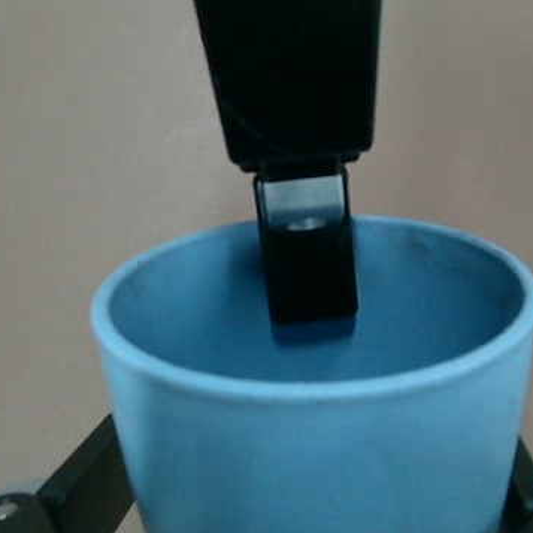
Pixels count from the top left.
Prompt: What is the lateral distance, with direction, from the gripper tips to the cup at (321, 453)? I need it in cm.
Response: Right 0.7cm.

